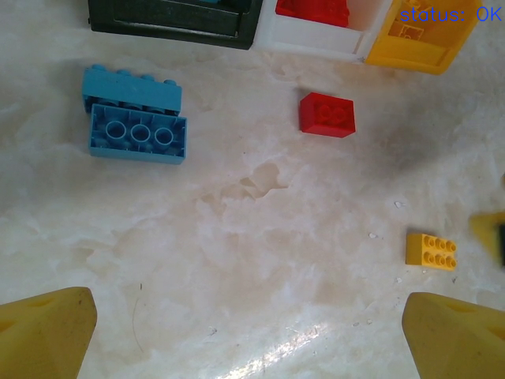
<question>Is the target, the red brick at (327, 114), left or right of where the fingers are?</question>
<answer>I'd say right.</answer>
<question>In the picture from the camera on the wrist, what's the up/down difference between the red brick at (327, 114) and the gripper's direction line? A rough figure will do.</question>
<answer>That's 1 cm up, gripper frame.</answer>
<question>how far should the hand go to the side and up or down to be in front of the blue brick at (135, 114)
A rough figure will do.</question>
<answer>8 cm to the left and 3 cm up in the tool frame.</answer>
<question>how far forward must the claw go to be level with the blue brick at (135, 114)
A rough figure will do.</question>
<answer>15 cm along the approach axis.</answer>
